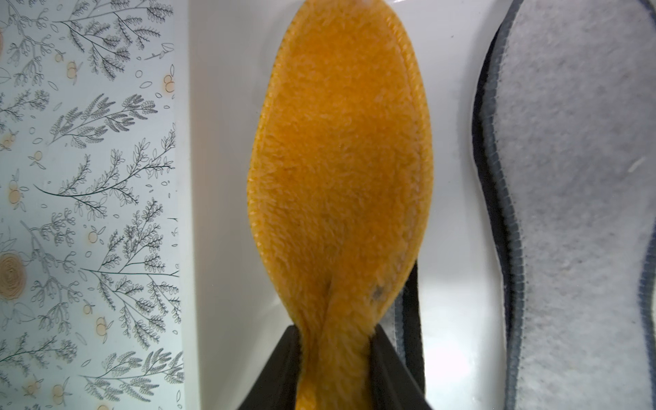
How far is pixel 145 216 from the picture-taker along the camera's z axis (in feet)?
0.593

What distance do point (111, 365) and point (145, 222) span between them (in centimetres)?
11.0

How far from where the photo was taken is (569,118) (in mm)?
110

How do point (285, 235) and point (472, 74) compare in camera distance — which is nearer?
point (285, 235)

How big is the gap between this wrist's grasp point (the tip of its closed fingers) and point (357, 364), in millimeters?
24

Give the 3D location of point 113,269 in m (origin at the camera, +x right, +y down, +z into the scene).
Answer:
(-0.176, 0.047, 0.185)

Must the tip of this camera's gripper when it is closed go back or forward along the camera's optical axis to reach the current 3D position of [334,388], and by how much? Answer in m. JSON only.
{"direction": "back", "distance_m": 0.024}

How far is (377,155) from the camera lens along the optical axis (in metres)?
0.089

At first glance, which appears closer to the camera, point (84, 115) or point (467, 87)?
point (467, 87)

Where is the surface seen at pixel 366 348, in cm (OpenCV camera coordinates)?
(1.2, 4.3, 7.5)

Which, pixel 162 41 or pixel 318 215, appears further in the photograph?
pixel 162 41

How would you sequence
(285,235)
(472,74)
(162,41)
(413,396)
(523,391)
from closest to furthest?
(413,396) → (285,235) → (523,391) → (472,74) → (162,41)

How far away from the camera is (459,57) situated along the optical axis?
13.2 centimetres

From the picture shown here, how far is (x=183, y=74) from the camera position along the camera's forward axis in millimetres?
92

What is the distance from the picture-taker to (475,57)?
13.0cm

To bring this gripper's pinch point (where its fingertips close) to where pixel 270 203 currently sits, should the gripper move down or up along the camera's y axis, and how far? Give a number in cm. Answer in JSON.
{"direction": "up", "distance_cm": 5.2}

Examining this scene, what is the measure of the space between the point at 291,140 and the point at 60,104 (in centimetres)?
25.0

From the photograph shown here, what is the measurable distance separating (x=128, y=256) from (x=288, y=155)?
0.590 ft

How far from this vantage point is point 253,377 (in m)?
0.118

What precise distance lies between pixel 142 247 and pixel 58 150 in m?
0.116

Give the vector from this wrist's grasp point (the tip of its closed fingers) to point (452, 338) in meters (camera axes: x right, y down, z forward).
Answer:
(0.069, 0.020, 0.037)

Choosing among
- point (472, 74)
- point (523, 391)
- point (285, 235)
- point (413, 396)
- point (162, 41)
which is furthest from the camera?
point (162, 41)

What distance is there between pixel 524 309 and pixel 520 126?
8.3 centimetres

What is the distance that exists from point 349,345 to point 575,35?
0.169m

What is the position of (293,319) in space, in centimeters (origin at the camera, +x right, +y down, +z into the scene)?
(-1.3, 3.7, 8.0)

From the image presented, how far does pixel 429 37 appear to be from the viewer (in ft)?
0.440

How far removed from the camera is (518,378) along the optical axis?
10.8 centimetres
